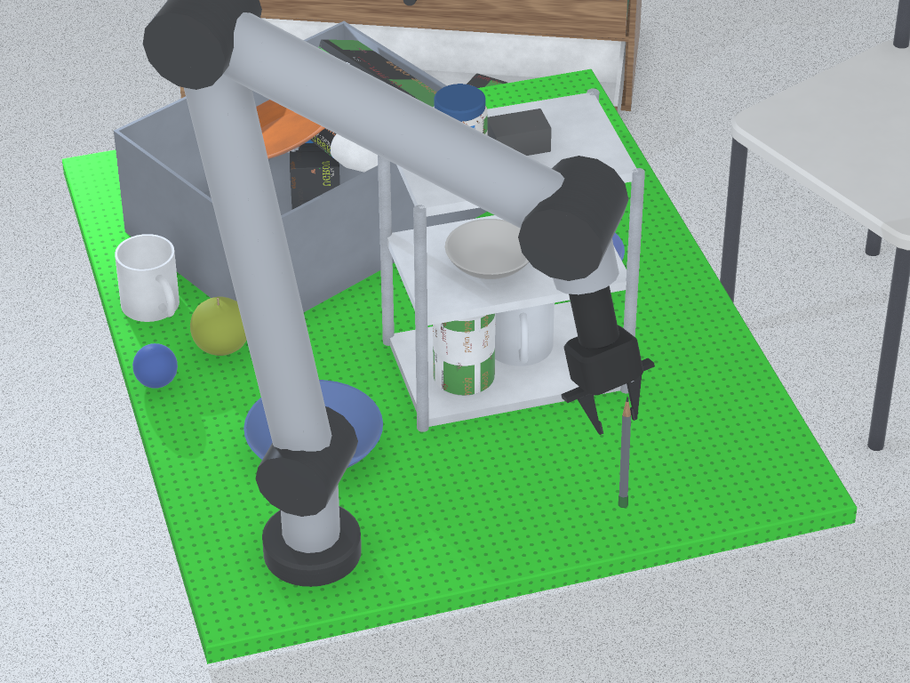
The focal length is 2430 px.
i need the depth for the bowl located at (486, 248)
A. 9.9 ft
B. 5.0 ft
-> A
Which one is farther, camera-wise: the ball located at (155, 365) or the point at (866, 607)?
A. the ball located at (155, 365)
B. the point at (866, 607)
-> B
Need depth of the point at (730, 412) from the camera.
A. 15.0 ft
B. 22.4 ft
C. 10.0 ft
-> C
